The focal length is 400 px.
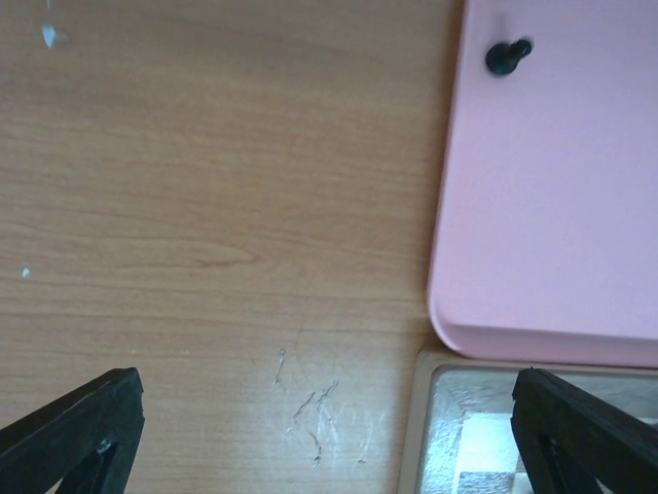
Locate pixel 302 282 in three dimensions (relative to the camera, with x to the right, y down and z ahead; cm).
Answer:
(-1.1, 1.7, 20.5)

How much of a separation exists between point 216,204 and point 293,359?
89 millimetres

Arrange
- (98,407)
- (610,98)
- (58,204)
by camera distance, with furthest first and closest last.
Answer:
(610,98)
(58,204)
(98,407)

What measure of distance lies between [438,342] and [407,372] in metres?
0.023

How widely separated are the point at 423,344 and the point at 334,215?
0.085m

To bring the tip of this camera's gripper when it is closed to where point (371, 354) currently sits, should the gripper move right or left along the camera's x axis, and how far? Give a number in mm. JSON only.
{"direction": "right", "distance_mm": 24}

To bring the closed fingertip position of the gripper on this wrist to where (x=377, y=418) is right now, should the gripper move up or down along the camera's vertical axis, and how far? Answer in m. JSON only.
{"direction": "down", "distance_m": 0.059}

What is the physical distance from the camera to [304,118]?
194mm

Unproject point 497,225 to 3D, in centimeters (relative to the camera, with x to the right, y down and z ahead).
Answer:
(9.1, -1.2, 21.1)

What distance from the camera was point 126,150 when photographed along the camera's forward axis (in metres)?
0.187

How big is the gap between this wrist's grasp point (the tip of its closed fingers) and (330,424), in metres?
0.137

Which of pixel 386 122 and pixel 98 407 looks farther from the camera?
pixel 386 122

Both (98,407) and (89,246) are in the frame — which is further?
(89,246)

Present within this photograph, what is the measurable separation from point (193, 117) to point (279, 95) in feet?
0.136

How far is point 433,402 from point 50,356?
0.190 metres

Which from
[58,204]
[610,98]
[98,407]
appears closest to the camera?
[98,407]

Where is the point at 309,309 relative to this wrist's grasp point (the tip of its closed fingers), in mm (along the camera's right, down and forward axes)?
(-9, -3, 113)

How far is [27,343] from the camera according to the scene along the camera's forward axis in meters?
0.194

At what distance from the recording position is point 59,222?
18.8 cm

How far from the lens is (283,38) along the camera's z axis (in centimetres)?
18.8

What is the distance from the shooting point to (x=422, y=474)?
20.1 centimetres

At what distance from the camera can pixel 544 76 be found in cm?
20.2

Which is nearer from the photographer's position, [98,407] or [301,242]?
[98,407]

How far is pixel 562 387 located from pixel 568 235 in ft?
0.542

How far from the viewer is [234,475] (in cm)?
21.6

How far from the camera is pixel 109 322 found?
0.197m

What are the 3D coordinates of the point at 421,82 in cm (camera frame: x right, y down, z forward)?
(4.7, -8.2, 19.8)
